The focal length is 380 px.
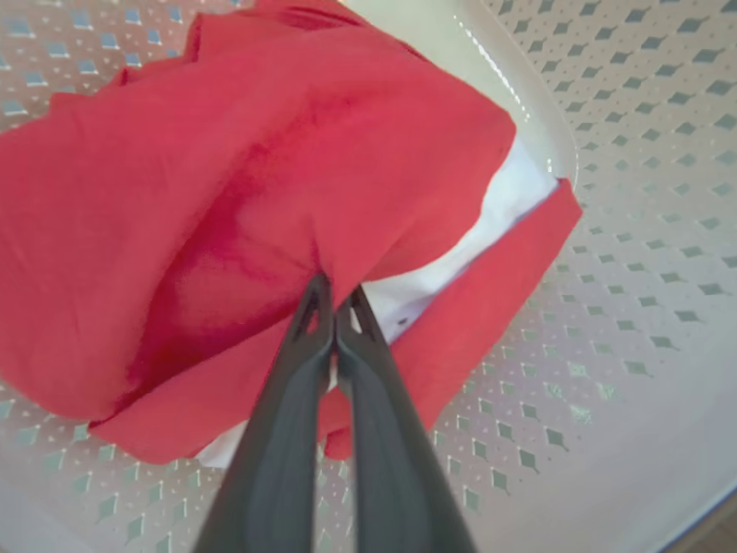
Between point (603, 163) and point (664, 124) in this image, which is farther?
point (603, 163)

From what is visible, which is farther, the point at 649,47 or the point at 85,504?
the point at 649,47

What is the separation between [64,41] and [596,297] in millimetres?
216

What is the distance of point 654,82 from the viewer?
5.88 inches

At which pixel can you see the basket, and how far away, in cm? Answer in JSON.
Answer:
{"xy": [636, 231], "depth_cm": 16.6}

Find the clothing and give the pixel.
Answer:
(176,191)

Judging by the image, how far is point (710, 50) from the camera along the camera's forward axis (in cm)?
12.9

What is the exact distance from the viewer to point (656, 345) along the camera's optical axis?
5.42 inches

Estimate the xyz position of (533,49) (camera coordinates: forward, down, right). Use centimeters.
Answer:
(17.7, -10.5, 7.6)

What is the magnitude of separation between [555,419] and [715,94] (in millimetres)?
126

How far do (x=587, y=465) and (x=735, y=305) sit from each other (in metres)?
0.068

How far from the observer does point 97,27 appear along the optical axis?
10.9 centimetres

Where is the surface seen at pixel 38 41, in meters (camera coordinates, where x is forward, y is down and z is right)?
(0.096, -0.071, -0.099)

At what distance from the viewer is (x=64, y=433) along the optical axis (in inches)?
5.04

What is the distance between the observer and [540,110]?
0.639 feet

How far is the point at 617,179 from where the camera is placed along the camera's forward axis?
0.582ft

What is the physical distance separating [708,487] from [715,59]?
132mm

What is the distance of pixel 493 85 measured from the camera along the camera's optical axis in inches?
7.85

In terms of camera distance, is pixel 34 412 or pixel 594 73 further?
pixel 594 73
